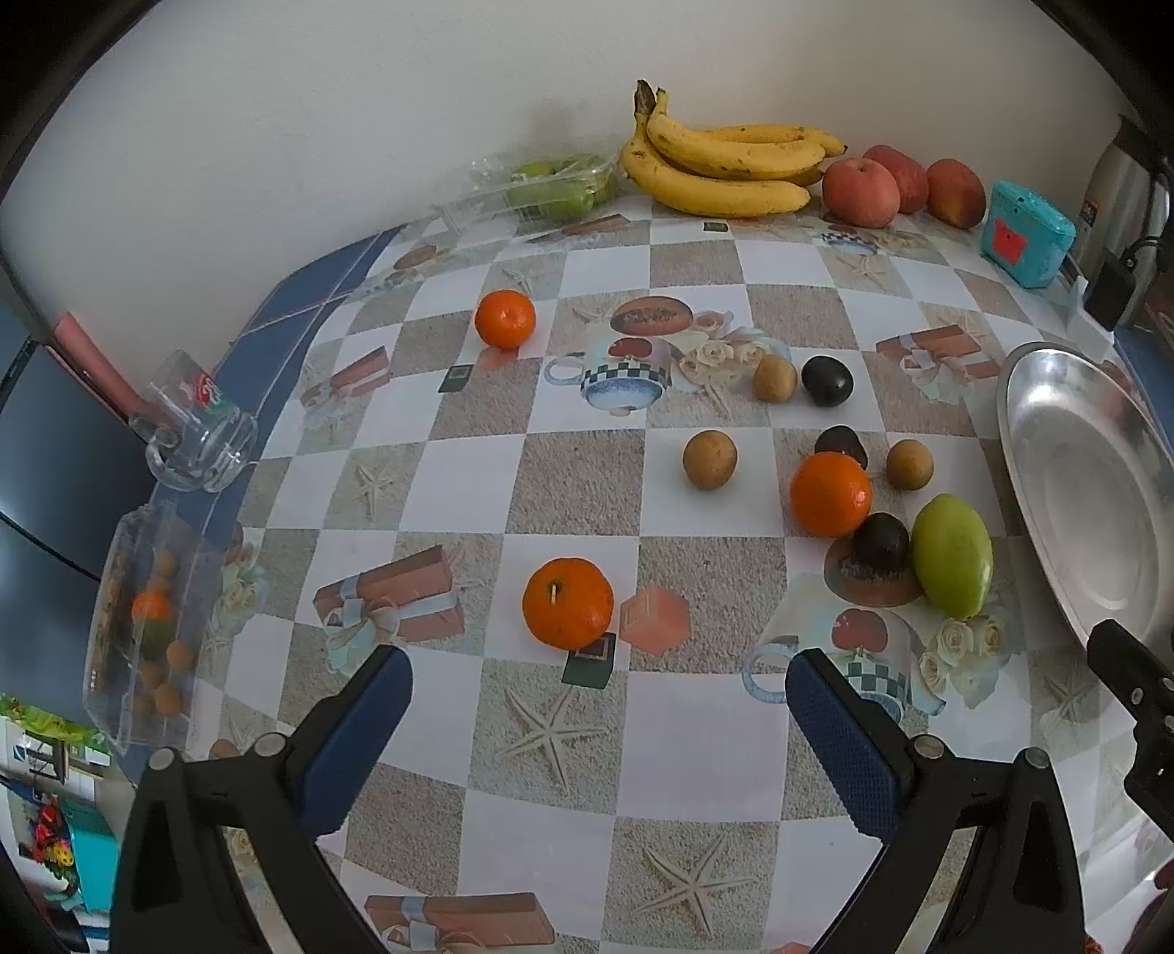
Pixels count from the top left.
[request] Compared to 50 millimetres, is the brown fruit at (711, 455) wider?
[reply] No
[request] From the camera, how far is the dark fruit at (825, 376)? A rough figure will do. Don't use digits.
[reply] Two hundred six millimetres
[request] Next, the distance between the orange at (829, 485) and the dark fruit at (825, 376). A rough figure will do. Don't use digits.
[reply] Seventy-six millimetres
